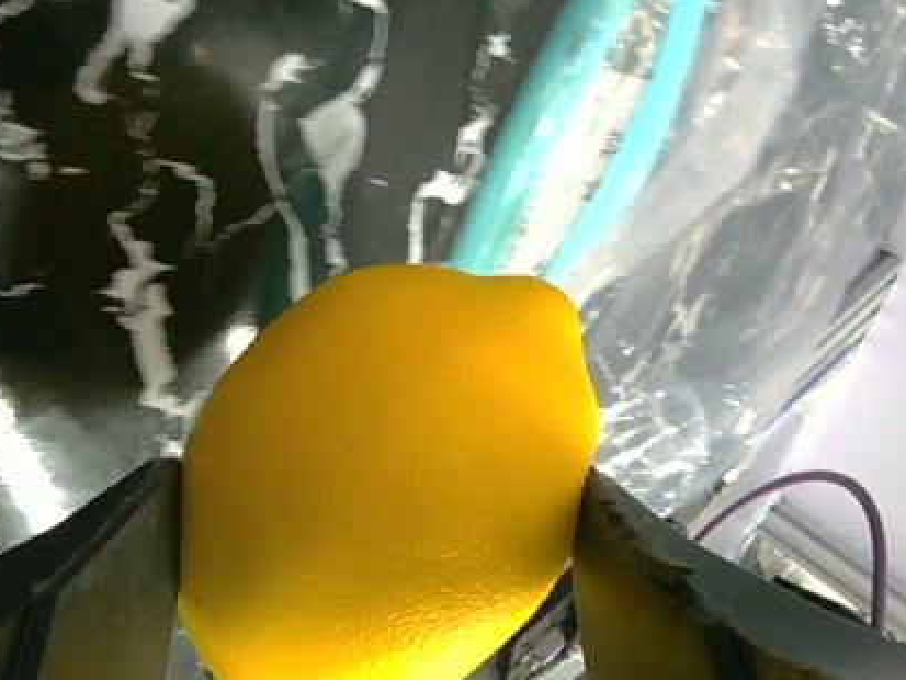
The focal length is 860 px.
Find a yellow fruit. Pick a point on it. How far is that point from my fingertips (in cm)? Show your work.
Where the fingertips would meet: pixel (380, 483), depth ~ 14.9 cm
Yellow fruit: pixel (384, 461), depth ~ 12.1 cm
Forward = object depth - fingertip depth = 12.1 - 14.9 = -2.8 cm
Right of the fingertips ~ 0.1 cm
Down from the fingertips ~ -0.7 cm
Distance = sqrt(forward**2 + right**2 + down**2) = sqrt((-2.8)**2 + 0.1**2 + (-0.7)**2) = 2.9 cm
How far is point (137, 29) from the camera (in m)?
0.127
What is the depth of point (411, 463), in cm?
12.1
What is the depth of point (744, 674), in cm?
7.3
